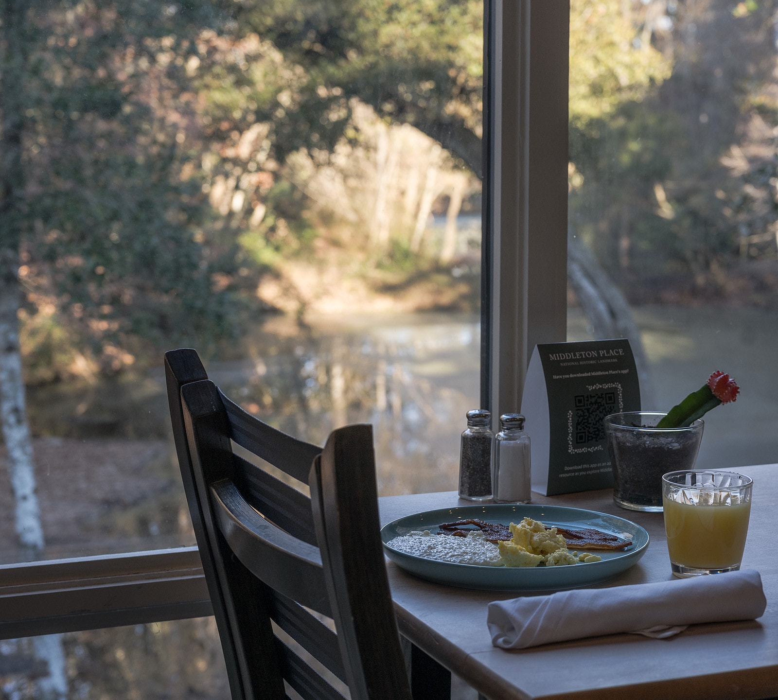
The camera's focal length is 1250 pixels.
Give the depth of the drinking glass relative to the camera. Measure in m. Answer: 1.15
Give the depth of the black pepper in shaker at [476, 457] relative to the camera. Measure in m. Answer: 1.45
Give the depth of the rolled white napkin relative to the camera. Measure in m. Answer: 1.03
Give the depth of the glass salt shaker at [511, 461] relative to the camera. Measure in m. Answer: 1.41
